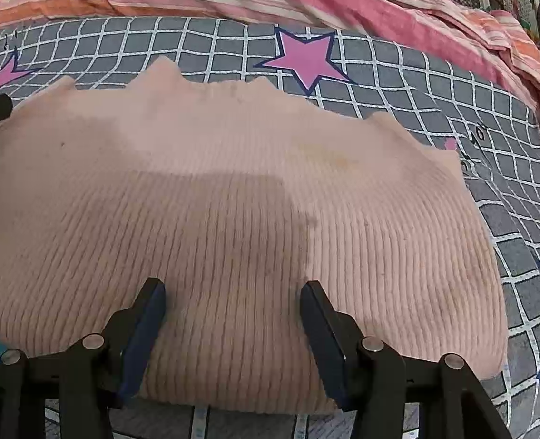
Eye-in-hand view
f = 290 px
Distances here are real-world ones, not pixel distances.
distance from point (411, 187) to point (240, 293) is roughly 12.2 cm
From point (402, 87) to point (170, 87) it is 28.3 cm.
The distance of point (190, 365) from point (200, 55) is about 34.8 cm.
